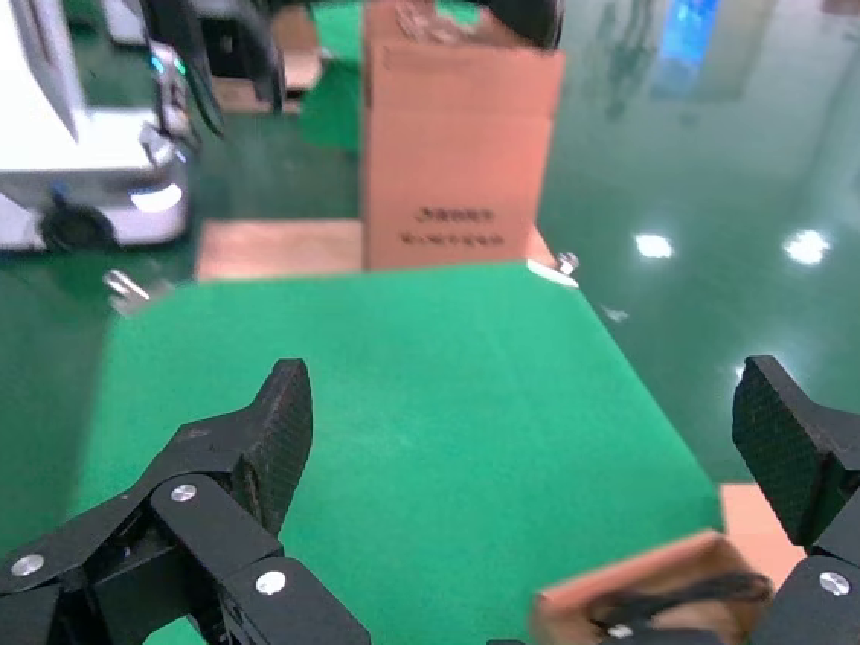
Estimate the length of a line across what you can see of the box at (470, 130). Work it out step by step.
Real span ≈ 38.8 cm
Opposite edges: (365, 130), (551, 130)
Span in pixels = 551 − 365 = 186 px
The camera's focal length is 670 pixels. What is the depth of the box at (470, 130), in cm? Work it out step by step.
Distance from the camera = focal length × real span / span in pixels = 670 × 38.8 / 186 = 139.8 cm
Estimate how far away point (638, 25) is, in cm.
396.2
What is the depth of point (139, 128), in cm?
195.8
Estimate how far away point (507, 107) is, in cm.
136.0
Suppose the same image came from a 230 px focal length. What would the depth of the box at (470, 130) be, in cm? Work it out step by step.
Distance from the camera = focal length × real span / span in pixels = 230 × 38.8 / 186 = 48.0 cm
